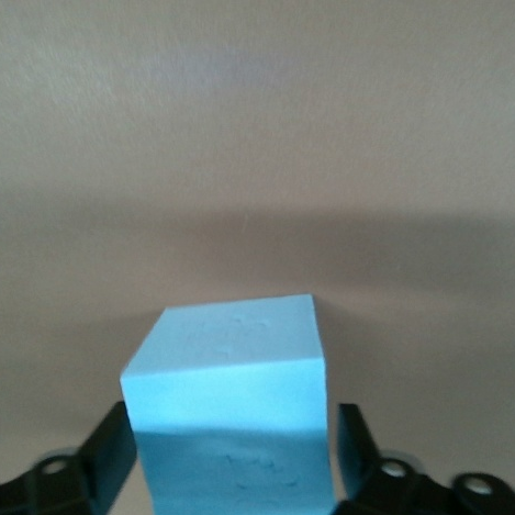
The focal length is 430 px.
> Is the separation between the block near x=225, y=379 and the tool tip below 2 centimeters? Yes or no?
no
